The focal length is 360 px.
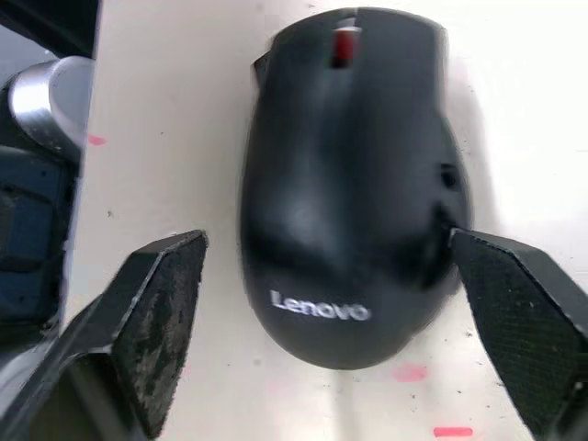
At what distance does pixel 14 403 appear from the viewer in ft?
0.16

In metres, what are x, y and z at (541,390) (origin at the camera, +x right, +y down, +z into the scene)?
(0.045, 0.031, 0.064)

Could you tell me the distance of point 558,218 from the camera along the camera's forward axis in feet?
0.39

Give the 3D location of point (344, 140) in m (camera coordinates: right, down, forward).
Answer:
(0.014, -0.021, 0.099)

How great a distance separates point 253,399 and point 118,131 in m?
0.12

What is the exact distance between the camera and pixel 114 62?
0.532 ft

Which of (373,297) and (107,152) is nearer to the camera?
(373,297)

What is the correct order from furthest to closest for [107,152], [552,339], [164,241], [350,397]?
[107,152] → [350,397] → [164,241] → [552,339]

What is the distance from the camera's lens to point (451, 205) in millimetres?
102

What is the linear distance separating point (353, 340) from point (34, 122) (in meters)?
0.32

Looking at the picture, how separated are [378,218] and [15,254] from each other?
0.28m

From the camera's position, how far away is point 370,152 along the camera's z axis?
0.322ft

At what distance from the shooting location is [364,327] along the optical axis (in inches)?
3.67

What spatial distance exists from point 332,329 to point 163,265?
47 millimetres

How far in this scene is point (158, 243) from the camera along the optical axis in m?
0.09

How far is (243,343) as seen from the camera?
12.2 centimetres

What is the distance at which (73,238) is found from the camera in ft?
0.48

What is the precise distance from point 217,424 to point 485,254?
3.95 inches

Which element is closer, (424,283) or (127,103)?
(424,283)

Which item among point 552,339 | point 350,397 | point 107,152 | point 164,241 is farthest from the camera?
point 107,152

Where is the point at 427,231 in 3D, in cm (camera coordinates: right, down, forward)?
(3.5, 0.4, 9.5)

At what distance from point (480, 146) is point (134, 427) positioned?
0.433 feet

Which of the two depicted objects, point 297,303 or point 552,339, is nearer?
point 552,339
